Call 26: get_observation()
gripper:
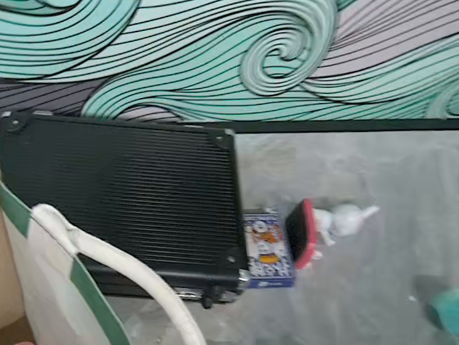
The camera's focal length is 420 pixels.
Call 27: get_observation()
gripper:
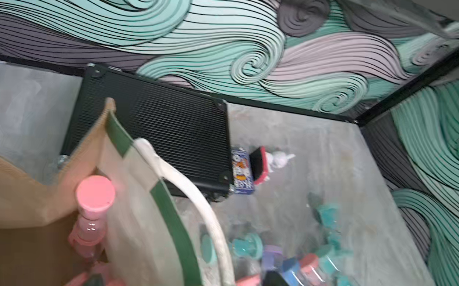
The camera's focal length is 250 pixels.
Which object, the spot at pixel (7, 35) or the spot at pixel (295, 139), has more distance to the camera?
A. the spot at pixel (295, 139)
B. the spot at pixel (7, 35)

A

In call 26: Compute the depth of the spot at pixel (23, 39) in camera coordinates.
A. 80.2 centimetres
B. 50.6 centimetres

B

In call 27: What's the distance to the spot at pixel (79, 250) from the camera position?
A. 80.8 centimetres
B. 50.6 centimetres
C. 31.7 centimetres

C

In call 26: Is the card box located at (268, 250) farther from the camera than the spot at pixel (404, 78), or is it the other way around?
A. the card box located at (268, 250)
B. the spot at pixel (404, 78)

B

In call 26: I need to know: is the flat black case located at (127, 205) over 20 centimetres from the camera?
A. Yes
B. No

A

